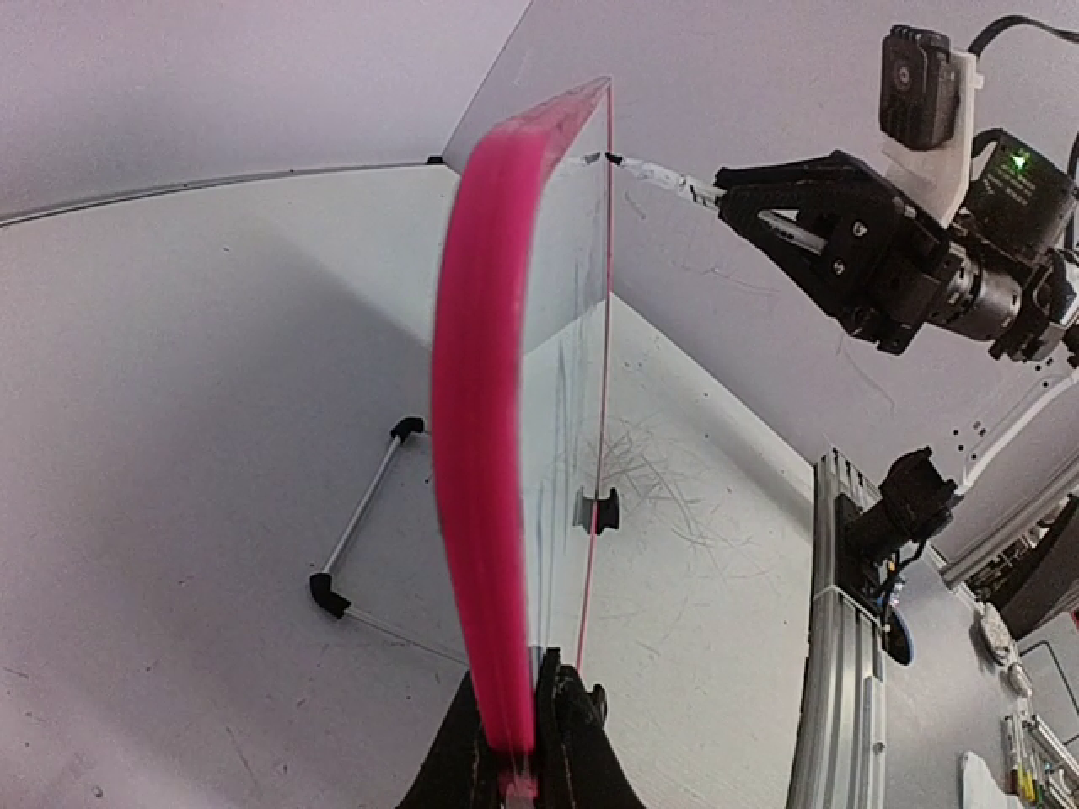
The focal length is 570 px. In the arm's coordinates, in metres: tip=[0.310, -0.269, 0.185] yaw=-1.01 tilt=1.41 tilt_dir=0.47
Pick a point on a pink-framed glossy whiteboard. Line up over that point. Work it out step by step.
Pink-framed glossy whiteboard: at (518, 354)
Spot straight below the gripper: below the image
Error right in the image ≈ -0.035 m
Error up in the image ≈ -0.007 m (measured parallel to the ground, though from here the point appears above the landing spot)
Image right, in the arm's axes = (cos(yaw), sin(yaw)) = (cos(-1.01), sin(-1.01)) = (0.532, -0.847)
Image up, in the arm's axes = (-sin(yaw), cos(yaw)) = (0.847, 0.532)
Move = error right * image right + error up * image up = -0.035 * (0.532, -0.847) + (-0.007) * (0.847, 0.532) = (-0.025, 0.026) m
Target = tip + move = (0.310, -0.269) + (-0.025, 0.026) = (0.285, -0.243) m
Distance to move = sqrt((-0.025)^2 + 0.026^2) = 0.036 m
Lined up before moving (within 0.02 m)? 0.036 >= 0.02, so no
